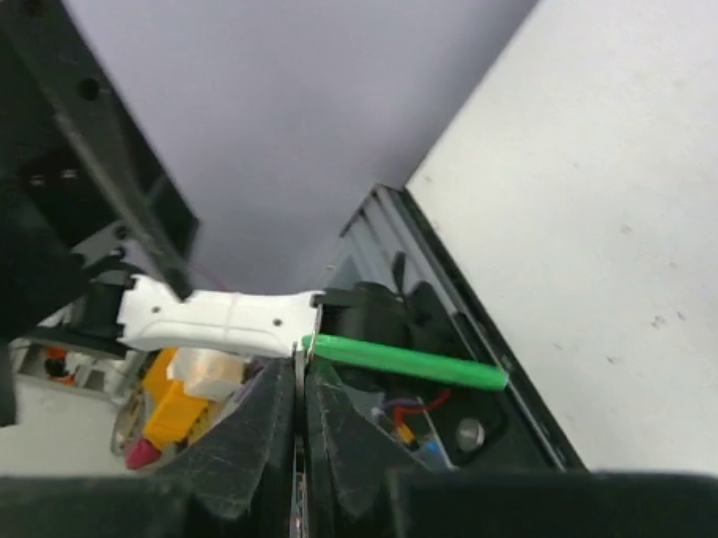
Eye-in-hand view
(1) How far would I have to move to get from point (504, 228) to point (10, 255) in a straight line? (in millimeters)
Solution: 479 mm
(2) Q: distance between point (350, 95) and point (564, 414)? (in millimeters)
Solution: 432 mm
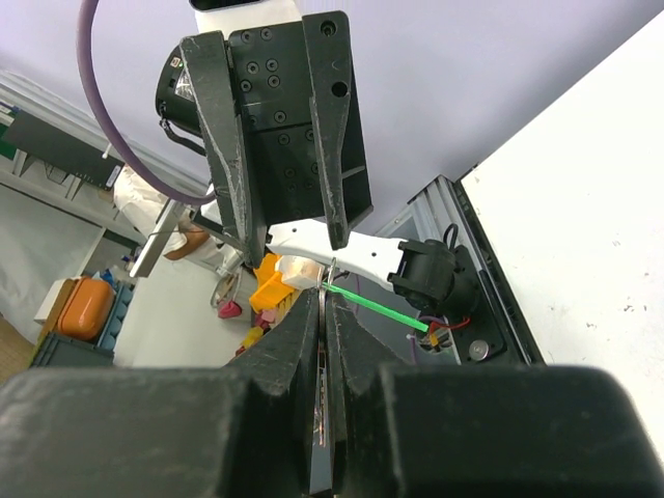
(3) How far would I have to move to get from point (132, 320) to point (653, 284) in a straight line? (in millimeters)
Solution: 2702 mm
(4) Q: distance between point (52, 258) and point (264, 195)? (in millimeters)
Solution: 3183 mm
